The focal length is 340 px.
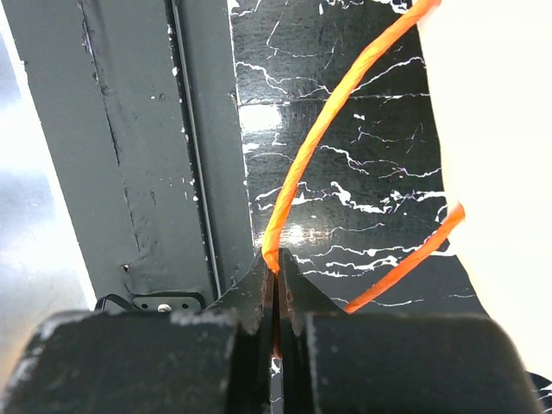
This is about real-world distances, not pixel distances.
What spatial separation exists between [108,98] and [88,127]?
0.030 metres

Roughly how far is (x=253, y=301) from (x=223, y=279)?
0.238 m

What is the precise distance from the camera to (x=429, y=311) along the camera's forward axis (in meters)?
0.306

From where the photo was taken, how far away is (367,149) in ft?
0.852

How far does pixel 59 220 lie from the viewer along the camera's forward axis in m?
0.301

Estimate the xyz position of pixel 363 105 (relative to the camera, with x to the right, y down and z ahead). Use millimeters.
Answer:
(62, -78, 249)

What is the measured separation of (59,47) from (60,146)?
75mm

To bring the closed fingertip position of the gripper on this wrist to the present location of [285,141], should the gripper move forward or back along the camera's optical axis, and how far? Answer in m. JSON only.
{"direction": "forward", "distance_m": 0.114}

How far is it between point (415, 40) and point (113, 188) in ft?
0.852

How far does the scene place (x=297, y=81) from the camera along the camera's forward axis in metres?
0.247

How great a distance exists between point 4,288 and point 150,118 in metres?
0.242

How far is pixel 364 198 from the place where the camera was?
0.898ft

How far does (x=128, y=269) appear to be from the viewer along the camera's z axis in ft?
1.023

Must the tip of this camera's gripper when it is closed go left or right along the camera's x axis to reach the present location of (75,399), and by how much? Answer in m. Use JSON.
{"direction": "left", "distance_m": 0.016}

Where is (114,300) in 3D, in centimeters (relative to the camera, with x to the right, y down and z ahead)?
(-15.6, 8.5, 31.6)

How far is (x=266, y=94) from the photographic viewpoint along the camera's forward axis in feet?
0.827

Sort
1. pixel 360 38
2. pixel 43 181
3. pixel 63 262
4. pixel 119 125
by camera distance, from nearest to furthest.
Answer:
pixel 360 38, pixel 119 125, pixel 43 181, pixel 63 262

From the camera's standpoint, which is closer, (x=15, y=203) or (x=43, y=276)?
(x=15, y=203)

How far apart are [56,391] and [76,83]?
287mm

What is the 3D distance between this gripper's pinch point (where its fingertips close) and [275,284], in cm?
4.5

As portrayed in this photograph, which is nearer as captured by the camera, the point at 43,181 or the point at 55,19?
the point at 55,19

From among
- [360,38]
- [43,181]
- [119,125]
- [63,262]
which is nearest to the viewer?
[360,38]

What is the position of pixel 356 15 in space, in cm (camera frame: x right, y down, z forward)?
(5.3, -13.3, 22.8)

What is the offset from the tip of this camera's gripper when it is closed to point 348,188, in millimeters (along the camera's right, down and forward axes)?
(57, -37, 123)

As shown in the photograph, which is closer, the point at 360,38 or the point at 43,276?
the point at 360,38

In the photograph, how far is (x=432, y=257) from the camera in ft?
0.939

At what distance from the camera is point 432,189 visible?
266 mm
